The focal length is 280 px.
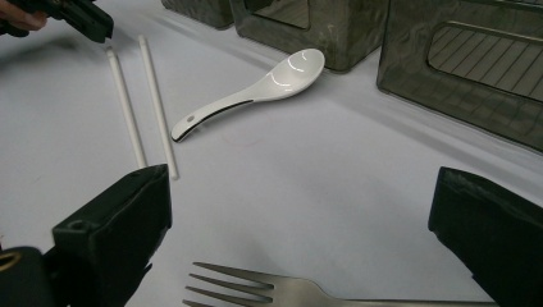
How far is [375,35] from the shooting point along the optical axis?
0.790 feet

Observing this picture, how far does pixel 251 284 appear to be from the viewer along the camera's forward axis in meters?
0.138

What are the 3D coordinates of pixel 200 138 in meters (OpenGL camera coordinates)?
(-0.054, 0.011, -0.213)

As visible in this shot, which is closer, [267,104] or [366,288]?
[366,288]

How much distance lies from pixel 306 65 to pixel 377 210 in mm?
128

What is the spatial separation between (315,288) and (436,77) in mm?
150

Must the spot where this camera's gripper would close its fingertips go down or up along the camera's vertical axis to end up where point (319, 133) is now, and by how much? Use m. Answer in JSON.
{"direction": "up", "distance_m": 0.021}

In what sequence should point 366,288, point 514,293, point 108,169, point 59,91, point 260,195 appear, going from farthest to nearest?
point 59,91
point 108,169
point 260,195
point 366,288
point 514,293

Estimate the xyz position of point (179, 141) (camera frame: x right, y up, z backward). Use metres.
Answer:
(-0.071, 0.009, -0.215)

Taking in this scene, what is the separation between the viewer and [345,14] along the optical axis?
0.666 ft

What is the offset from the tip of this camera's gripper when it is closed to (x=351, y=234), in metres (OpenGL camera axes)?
(0.034, -0.037, -0.035)

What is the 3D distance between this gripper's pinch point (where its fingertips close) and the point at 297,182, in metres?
0.063

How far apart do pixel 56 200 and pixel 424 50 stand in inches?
10.48

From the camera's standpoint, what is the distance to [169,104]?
0.819ft

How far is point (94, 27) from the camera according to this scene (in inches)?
11.76

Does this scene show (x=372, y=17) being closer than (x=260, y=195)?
No

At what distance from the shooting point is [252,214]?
16.4cm

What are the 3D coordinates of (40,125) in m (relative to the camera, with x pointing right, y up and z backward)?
(-0.216, 0.026, -0.258)

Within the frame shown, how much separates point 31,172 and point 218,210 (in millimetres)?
165

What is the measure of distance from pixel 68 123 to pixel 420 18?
11.61 inches

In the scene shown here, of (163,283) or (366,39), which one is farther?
(366,39)

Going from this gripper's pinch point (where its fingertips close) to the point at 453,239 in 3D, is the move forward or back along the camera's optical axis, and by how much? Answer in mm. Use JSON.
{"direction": "back", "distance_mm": 34}

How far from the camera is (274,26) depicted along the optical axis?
0.853 feet

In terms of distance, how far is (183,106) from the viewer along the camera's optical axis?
24.3 cm

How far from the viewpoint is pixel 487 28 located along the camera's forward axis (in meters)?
0.143

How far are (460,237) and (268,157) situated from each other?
0.421 ft

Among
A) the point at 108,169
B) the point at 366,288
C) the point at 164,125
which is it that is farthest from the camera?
the point at 164,125
